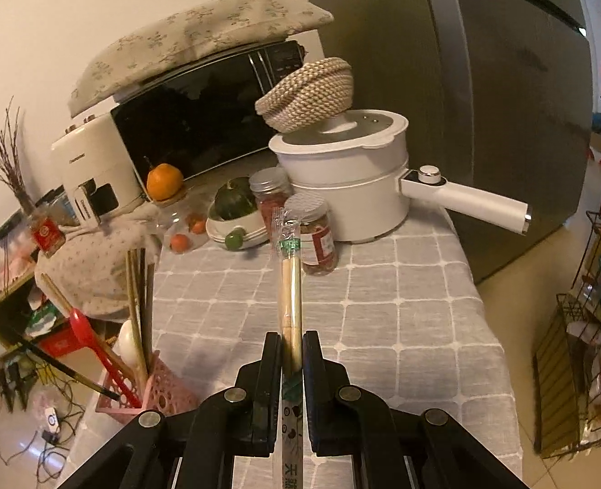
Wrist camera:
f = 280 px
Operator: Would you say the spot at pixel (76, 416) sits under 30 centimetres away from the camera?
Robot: no
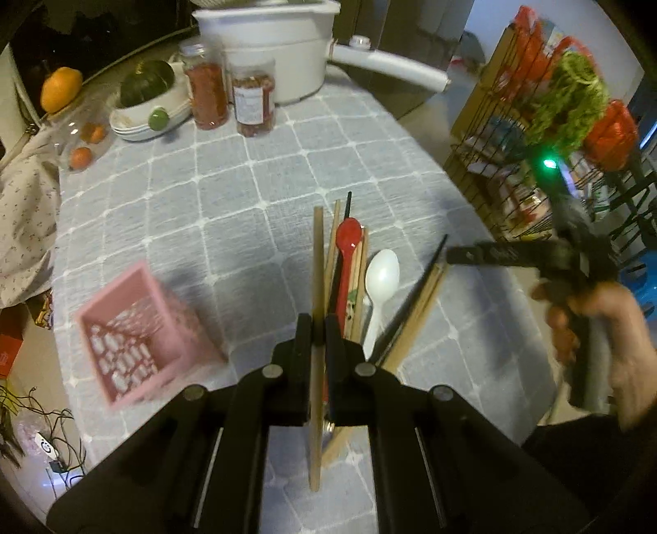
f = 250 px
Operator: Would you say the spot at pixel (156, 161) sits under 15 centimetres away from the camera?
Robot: no
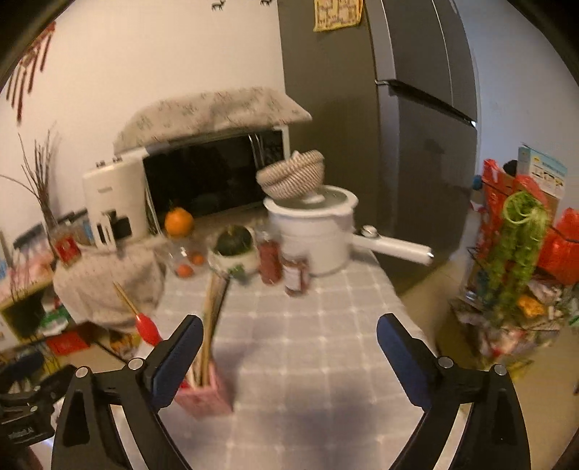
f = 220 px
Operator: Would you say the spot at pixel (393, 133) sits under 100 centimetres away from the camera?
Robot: yes
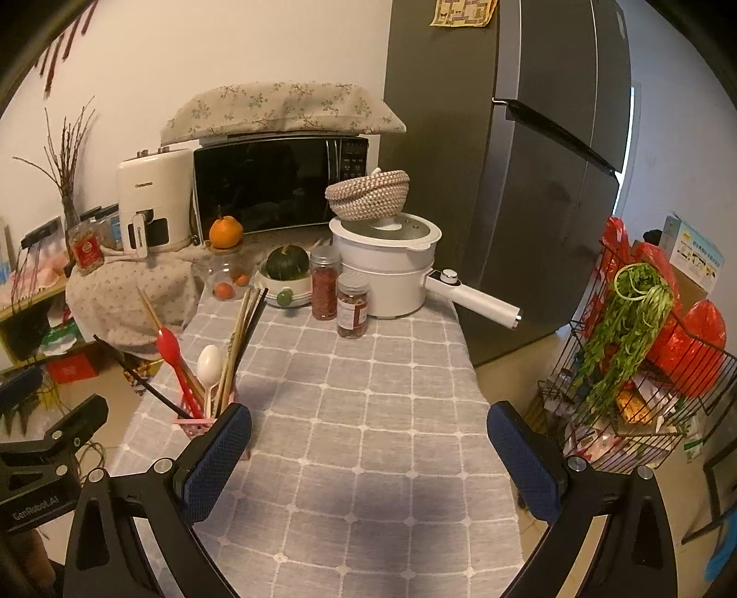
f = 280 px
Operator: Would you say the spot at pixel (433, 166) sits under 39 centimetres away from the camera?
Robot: no
